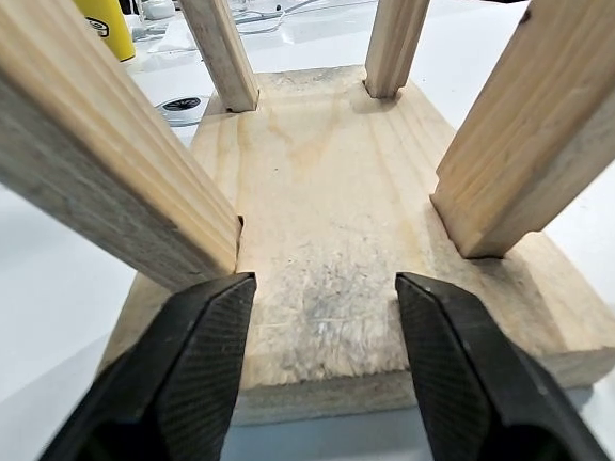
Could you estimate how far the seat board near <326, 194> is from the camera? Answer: About 0.147 metres
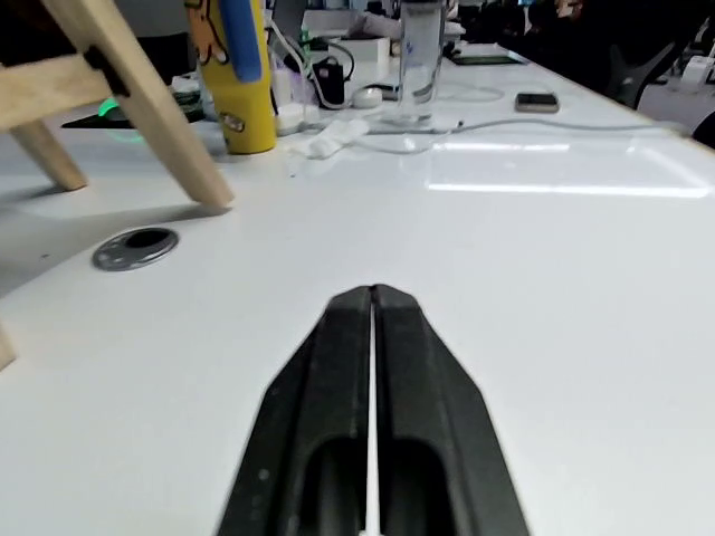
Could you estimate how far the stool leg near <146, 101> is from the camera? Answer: About 0.222 metres
